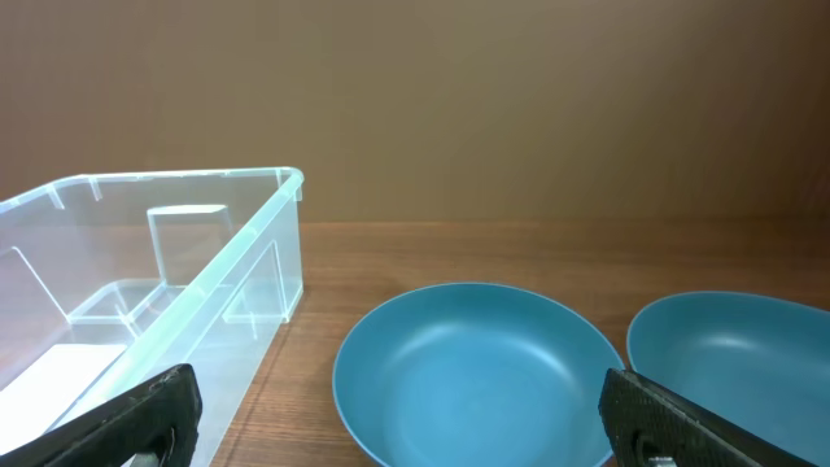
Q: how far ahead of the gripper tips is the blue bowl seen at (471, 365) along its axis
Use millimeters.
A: 205
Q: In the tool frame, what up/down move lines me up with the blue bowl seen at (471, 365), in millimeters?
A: down by 178
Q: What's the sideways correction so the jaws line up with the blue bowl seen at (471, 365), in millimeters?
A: right by 49
